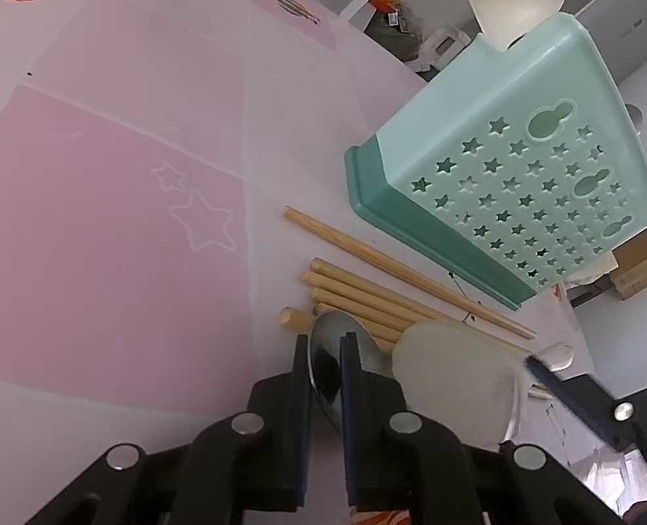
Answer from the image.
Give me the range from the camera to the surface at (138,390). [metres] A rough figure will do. Roughly 0.09 metres.
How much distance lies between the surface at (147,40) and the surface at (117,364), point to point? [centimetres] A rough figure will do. Roughly 15 centimetres.
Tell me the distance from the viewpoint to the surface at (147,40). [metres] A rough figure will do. Roughly 0.15 metres.
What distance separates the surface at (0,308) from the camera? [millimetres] Roughly 71 millimetres.
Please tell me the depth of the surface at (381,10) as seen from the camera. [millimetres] Roughly 1682 millimetres.
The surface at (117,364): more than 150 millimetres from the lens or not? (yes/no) No.
